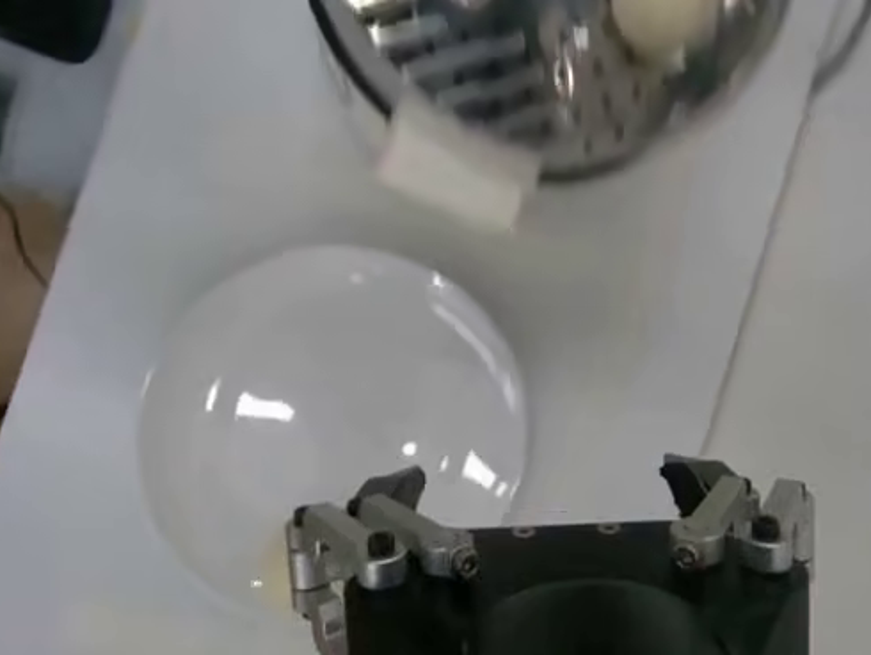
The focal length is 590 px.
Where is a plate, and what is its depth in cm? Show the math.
Pixel: (333, 428)
Endpoints: (147, 477), (507, 344)
Span in the image = sqrt((507 - 147)^2 + (477 - 344)^2) = 384 px
True span ≈ 31.2 cm
Depth = focal length * true span / span in the image = 590 * 31.2 / 384 = 47.9 cm
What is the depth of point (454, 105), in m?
0.37
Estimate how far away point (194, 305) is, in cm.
45.4
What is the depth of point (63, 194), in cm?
86.7
